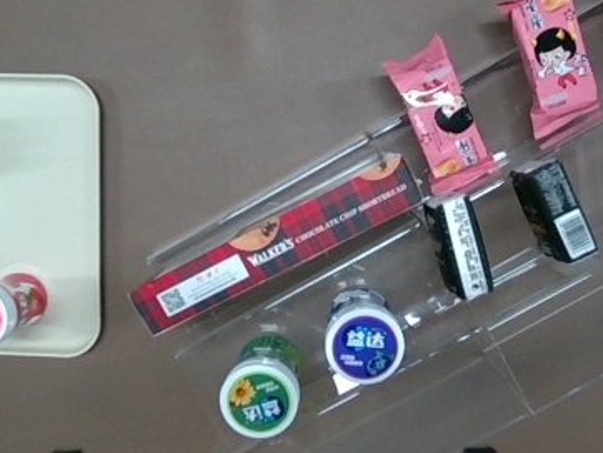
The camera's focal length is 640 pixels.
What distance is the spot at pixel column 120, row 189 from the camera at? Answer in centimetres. 61.1 centimetres, roughly.
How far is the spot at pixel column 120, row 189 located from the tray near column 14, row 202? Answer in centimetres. That's roughly 10.3 centimetres.
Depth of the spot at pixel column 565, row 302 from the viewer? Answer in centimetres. Its depth is about 59.6 centimetres.
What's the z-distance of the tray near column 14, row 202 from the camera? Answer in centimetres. That's 61.6 centimetres.
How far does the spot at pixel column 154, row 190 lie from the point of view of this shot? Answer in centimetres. Looks like 60.9 centimetres.
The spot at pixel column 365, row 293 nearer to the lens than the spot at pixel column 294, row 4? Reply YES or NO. YES
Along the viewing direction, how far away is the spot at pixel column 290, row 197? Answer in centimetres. The spot at pixel column 290, row 197 sits about 59.7 centimetres away.
